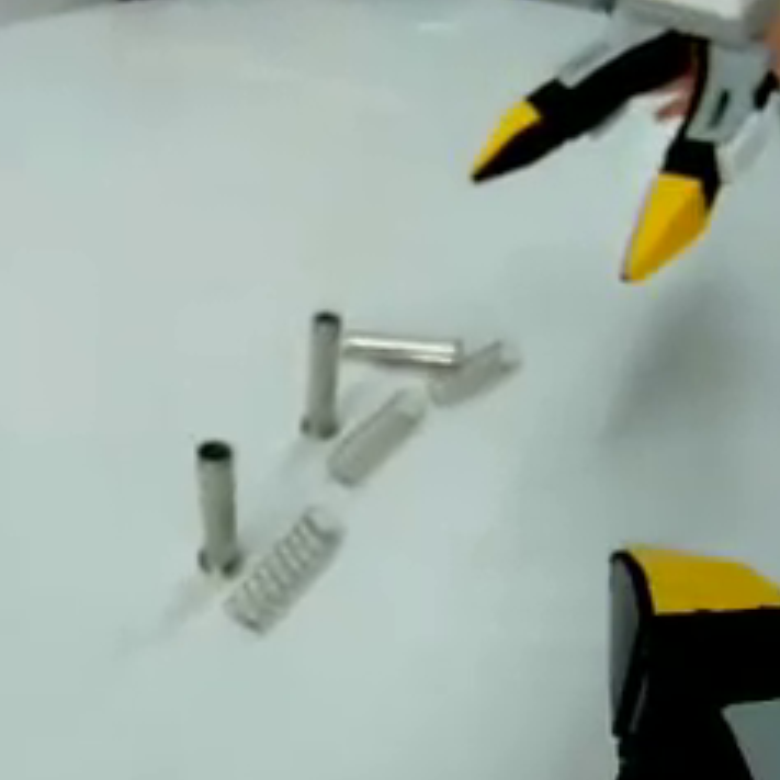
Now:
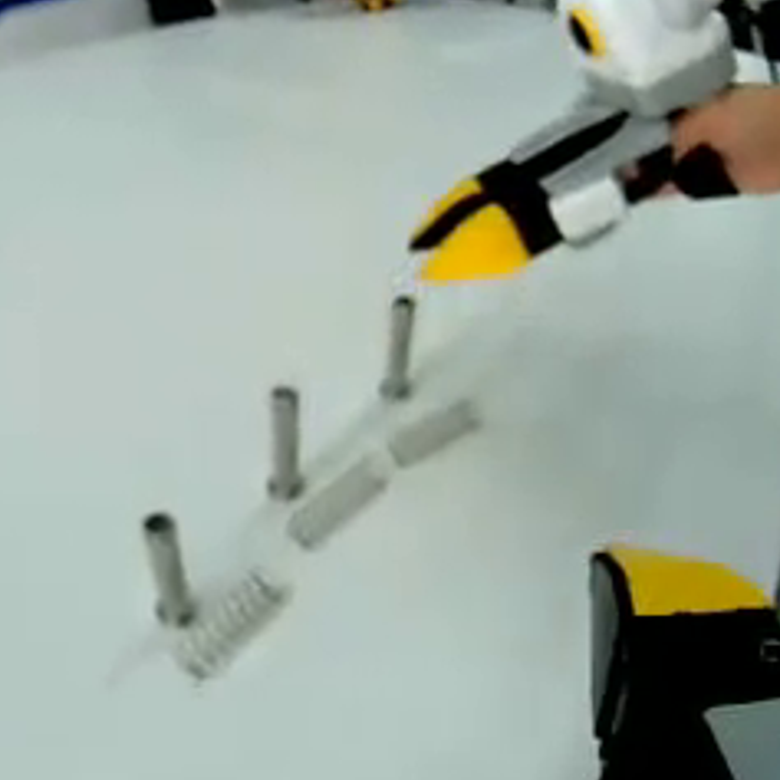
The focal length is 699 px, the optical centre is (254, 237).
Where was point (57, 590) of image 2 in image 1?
[82, 543]
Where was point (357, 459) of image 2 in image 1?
[389, 397]
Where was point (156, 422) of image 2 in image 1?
[171, 365]
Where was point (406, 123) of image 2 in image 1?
[388, 88]
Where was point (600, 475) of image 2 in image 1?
[631, 410]
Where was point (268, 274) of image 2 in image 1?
[270, 222]
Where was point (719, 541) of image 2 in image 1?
[753, 470]
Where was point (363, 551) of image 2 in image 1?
[409, 487]
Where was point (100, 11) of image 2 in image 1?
out of view
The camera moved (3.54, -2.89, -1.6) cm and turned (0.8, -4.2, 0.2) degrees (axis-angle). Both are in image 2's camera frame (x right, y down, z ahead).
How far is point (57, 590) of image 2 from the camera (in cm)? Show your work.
In image 1: (82, 543)
Lens distortion: too large to triangulate
Estimated depth ≈ 25.4 cm
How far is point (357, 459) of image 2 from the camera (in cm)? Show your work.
In image 1: (389, 397)
Lens distortion: too large to triangulate
Estimated depth ≈ 32.2 cm
